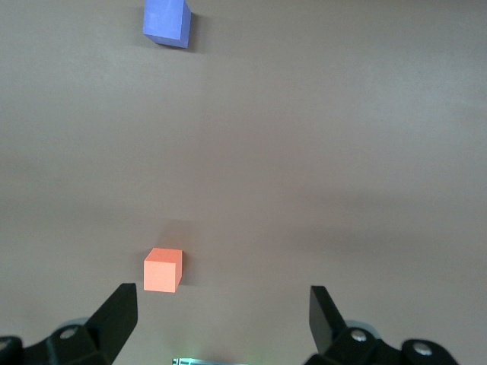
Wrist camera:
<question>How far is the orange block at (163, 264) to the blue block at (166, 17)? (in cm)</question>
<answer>Roughly 42.7 centimetres in a straight line.</answer>
